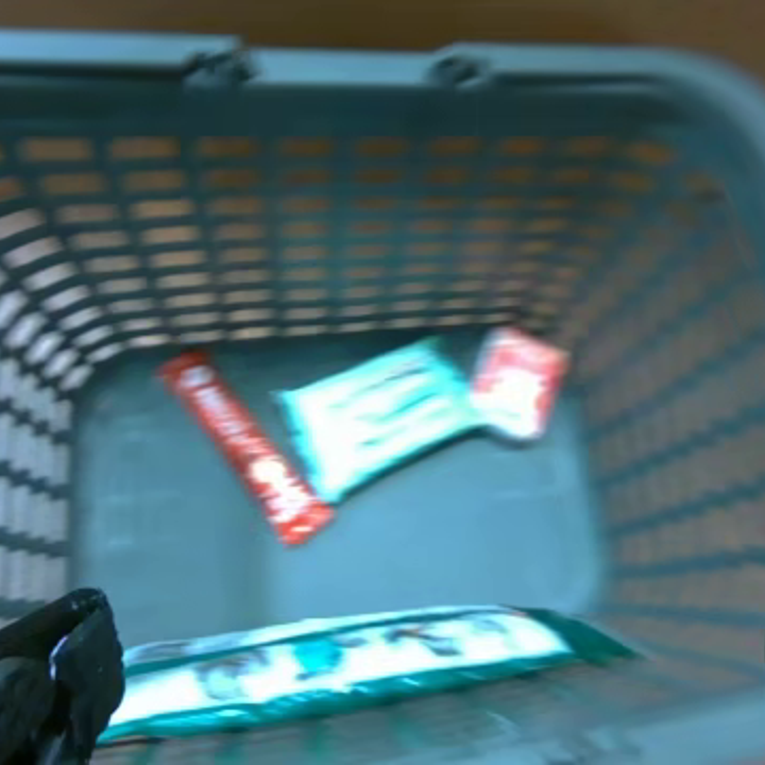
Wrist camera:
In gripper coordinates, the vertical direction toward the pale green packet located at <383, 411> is down.
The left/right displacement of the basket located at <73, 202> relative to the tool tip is 184 millimetres to the left.
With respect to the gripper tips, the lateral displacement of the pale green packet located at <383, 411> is 50 millimetres to the left.
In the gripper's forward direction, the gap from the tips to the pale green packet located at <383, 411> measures 354 millimetres.
